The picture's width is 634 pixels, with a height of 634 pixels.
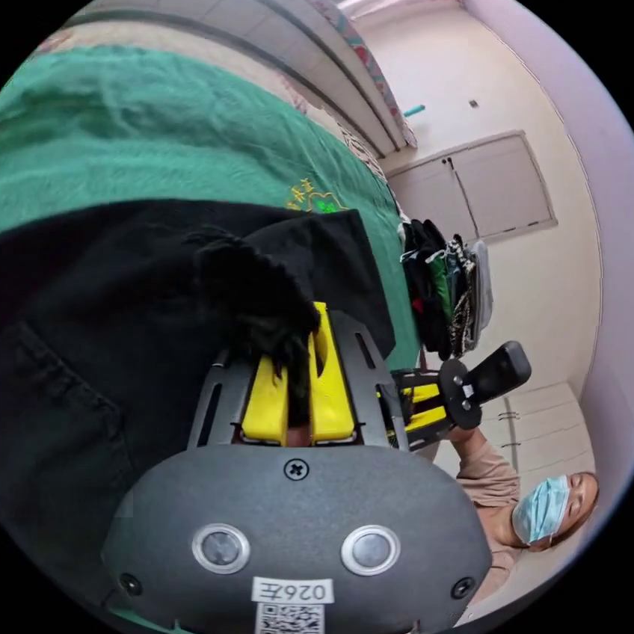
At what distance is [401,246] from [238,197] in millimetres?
782

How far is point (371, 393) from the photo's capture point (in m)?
0.076

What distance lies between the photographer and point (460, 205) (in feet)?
5.829

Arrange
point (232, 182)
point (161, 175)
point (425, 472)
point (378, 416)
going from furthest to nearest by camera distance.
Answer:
point (232, 182), point (161, 175), point (378, 416), point (425, 472)

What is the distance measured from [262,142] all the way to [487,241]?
250.8 centimetres

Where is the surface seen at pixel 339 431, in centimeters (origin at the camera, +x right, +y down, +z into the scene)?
(0.8, 3.8, 6.4)

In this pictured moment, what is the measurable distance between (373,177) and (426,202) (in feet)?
5.729

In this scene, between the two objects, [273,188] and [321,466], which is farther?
[273,188]

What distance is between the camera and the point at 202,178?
16.5cm

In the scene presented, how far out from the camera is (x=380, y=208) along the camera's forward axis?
68.9cm

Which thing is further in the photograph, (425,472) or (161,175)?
(161,175)

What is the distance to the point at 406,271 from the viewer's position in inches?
30.80

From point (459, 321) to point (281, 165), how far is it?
769 mm

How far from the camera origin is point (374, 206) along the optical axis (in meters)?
0.634

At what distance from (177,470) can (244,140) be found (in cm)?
32.5

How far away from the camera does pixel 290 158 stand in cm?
27.9

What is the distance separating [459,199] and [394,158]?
2.853 ft

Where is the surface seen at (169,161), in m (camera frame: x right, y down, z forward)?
(-0.139, -0.148, 0.136)

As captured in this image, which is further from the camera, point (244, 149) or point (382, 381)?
point (244, 149)

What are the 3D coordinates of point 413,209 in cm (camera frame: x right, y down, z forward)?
(108.7, -116.7, 202.1)

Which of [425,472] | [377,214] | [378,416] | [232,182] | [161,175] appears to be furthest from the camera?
[377,214]

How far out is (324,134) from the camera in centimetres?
39.2

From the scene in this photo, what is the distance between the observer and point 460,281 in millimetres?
669
